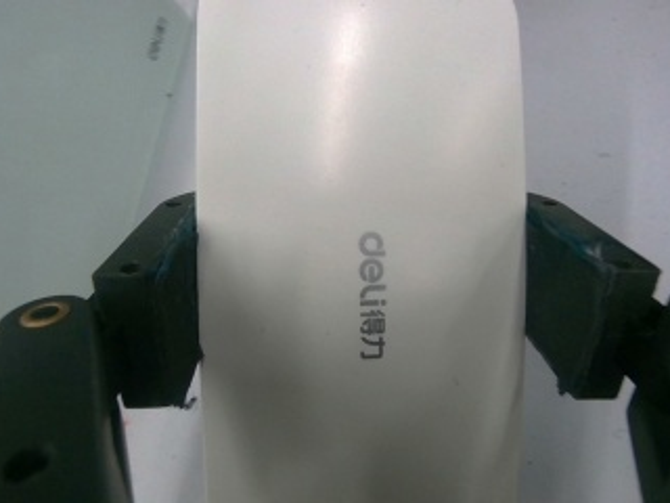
Operator: Any idea how far the white deli whiteboard eraser at 361,252 is from pixel 359,363, in centimeters? Round it. Leave out the unit.
Robot: 2
Operator: Estimate the real-world distance between pixel 199,258 and pixel 103,200. Answer in centimeters. Round it. Leave out the unit.
Robot: 12
Operator: For pixel 356,378 and pixel 103,200, which is farther from the camera?
Robot: pixel 103,200
Operator: distance from camera to the white deli whiteboard eraser at 361,252, in centimeters? Round it. Leave out the unit.
Robot: 9
Operator: Taking depth into account, what's the distance between pixel 606,409 and pixel 356,378, in centimeters? Round it. Leave out the unit.
Robot: 9
Operator: Estimate the real-world distance between pixel 455,53 and pixel 352,432. Answer in centimeters. Round it. Leave out the unit.
Robot: 8
